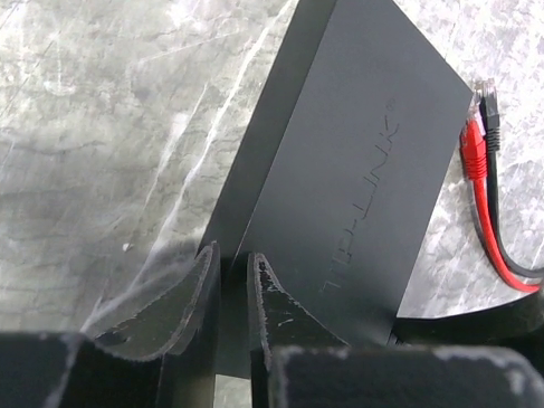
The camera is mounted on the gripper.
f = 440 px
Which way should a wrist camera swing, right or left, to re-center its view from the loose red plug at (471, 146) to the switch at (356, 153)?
left
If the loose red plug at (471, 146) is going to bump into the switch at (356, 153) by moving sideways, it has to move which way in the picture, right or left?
left
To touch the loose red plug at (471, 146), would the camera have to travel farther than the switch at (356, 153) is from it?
yes
